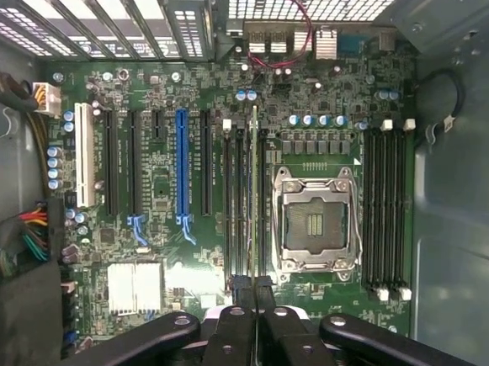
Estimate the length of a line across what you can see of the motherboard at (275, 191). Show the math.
Real size ≈ 30.8 cm
Edges: (64, 200), (412, 186)
Size in the image = √((412 − 64)² + (200 − 186)²) = 348 px
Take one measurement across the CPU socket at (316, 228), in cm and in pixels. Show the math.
Real size ≈ 8.3 cm
Edges: (315, 178), (317, 271)
Size in the image = √((317 − 315)² + (271 − 178)²) = 93 px
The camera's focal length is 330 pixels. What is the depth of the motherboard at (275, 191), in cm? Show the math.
Depth = focal length × real size / size in the image = 330 × 30.8 / 348 = 29.2 cm
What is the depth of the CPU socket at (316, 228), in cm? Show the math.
Depth = focal length × real size / size in the image = 330 × 8.3 / 93 = 29.5 cm
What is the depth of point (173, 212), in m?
0.293
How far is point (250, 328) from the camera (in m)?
0.097
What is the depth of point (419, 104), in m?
0.293
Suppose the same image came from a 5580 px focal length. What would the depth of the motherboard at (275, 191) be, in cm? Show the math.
Depth = focal length × real size / size in the image = 5580 × 30.8 / 348 = 493.9 cm
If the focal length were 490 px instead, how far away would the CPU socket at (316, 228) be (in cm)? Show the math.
Depth = focal length × real size / size in the image = 490 × 8.3 / 93 = 43.7 cm
